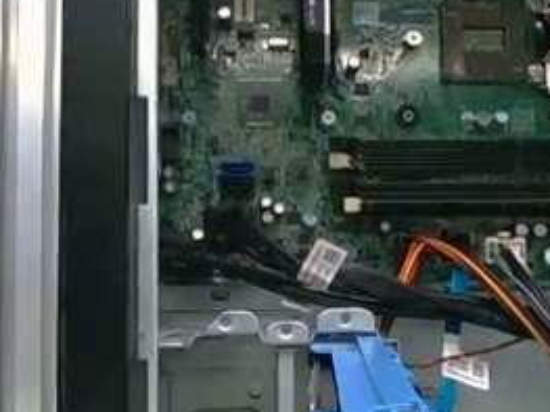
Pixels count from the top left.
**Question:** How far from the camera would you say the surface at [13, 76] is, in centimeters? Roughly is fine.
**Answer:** 42

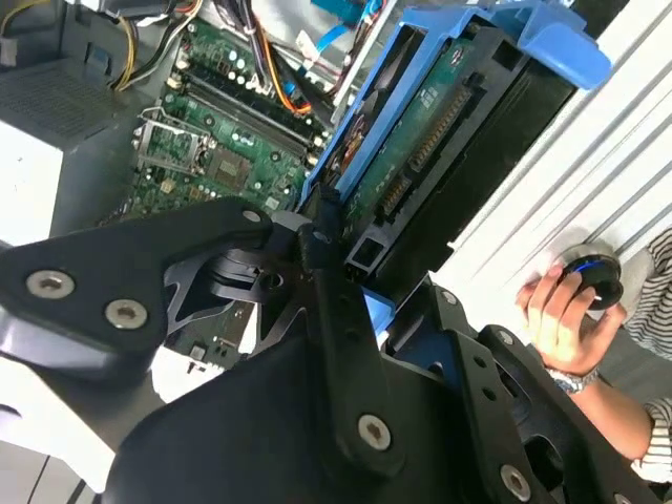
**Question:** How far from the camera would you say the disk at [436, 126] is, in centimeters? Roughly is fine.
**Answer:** 11

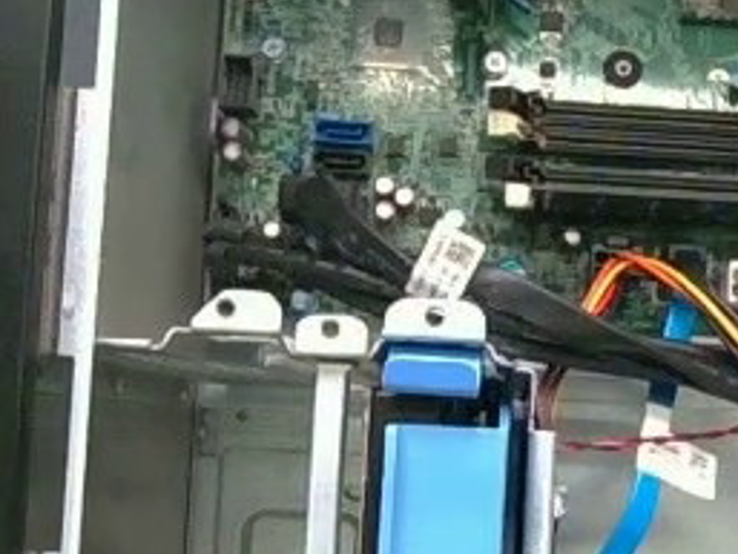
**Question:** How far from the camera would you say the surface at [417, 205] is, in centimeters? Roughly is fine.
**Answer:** 35

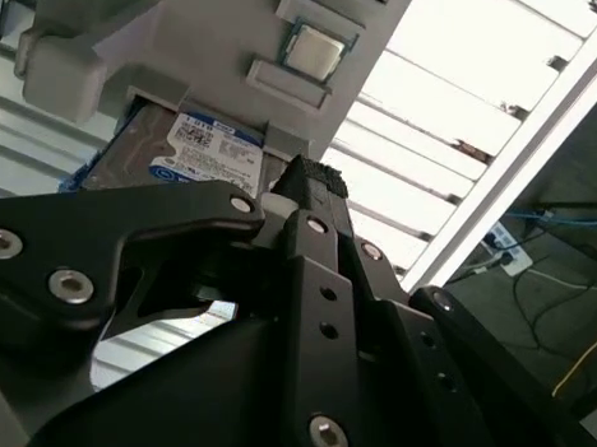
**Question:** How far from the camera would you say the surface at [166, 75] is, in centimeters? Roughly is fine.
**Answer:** 34

